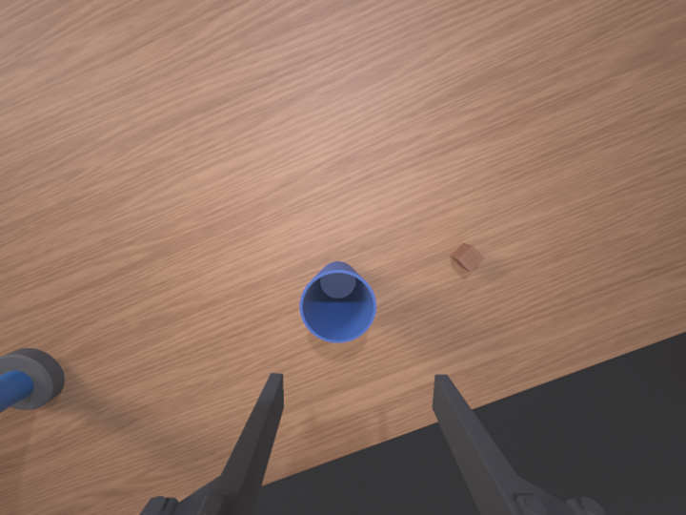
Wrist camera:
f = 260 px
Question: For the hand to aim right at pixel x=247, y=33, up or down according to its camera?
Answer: up

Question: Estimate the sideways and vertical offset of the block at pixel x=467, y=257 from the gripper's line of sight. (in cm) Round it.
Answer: 16 centimeters right; 3 centimeters up

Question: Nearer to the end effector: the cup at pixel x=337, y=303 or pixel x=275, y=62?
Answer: the cup at pixel x=337, y=303

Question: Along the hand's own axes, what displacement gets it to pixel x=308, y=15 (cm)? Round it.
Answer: 5 centimeters left; 32 centimeters up; 25 centimeters forward

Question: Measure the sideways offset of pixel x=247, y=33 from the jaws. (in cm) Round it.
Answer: 12 centimeters left

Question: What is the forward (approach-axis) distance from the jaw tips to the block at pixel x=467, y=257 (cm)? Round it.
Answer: 23 centimeters

